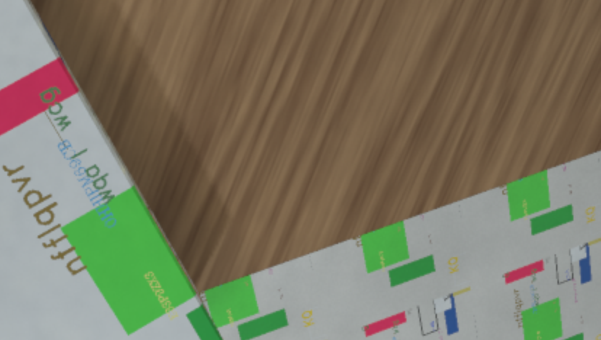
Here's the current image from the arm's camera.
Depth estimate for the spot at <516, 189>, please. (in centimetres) 29.0
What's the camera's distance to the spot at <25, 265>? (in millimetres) 201
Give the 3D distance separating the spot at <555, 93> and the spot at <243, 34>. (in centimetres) 11.0
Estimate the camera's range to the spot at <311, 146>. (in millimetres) 256
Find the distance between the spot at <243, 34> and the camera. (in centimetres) 23.6
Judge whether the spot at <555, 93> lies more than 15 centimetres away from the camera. yes
